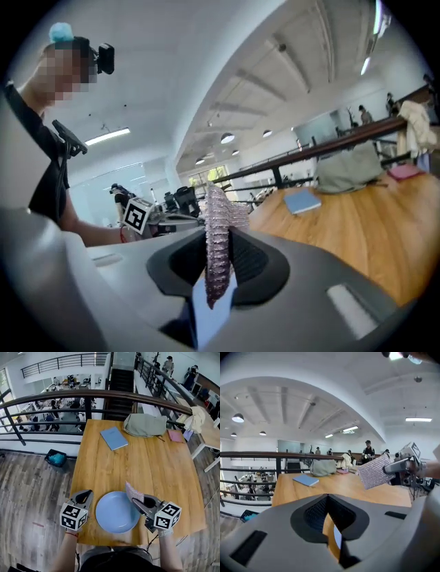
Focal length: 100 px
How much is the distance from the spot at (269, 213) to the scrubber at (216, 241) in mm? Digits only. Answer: 508
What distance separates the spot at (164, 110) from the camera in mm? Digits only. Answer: 2631
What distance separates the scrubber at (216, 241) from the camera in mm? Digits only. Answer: 86
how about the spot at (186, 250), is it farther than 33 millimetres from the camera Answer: Yes
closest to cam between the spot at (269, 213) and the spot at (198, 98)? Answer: spot at (269, 213)
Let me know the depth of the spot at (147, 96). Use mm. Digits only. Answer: 1924
